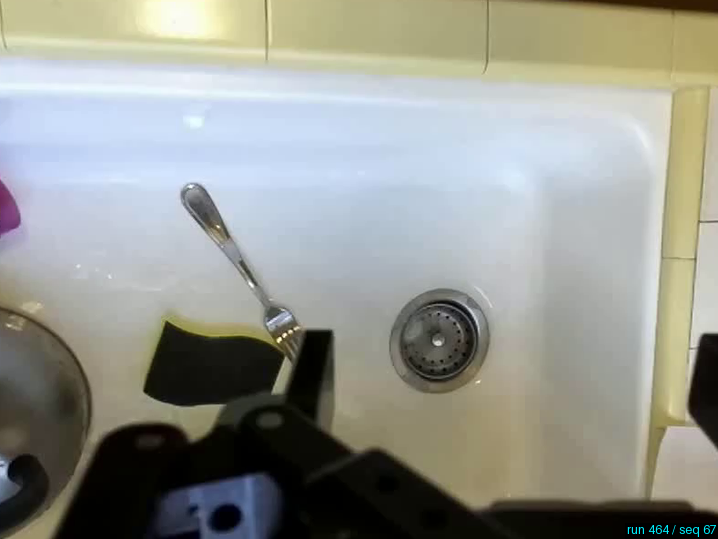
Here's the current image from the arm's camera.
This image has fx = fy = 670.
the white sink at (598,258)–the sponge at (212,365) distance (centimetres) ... 38.5
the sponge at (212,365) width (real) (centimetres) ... 7.0
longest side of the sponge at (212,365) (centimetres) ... 11.6
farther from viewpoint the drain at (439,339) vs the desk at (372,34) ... drain
